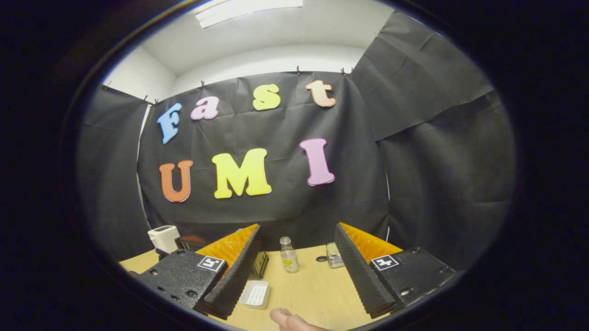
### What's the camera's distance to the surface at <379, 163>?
80.9cm, roughly.

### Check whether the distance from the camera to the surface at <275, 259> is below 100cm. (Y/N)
Y

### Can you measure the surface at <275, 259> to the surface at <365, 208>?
My estimate is 59.9cm.

